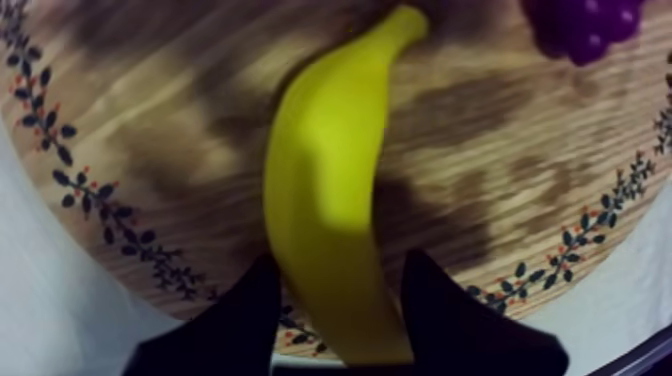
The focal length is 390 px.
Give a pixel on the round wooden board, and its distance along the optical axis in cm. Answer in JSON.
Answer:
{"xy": [519, 130], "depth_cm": 14.1}

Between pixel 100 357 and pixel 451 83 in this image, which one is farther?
pixel 100 357

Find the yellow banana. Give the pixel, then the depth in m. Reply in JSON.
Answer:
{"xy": [325, 180], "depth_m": 0.116}

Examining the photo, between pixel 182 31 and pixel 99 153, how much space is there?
0.196 ft

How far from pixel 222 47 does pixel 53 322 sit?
0.646ft

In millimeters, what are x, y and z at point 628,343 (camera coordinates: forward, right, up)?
(218, 227, -118)

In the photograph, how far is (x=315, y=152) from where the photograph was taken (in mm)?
114

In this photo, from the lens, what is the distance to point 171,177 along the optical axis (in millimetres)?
143

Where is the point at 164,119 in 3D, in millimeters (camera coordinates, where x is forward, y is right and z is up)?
(135, -65, 27)

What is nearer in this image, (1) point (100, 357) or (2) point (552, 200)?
(2) point (552, 200)

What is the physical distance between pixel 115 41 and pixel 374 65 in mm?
94

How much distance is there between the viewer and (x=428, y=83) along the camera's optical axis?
0.13m

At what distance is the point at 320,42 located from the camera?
0.13m

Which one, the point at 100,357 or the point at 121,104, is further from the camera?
the point at 100,357

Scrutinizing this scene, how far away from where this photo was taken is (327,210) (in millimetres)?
118

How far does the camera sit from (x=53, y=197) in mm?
137

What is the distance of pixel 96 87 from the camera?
0.12m

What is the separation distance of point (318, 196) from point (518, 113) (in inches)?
3.40

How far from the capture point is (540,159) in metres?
0.14
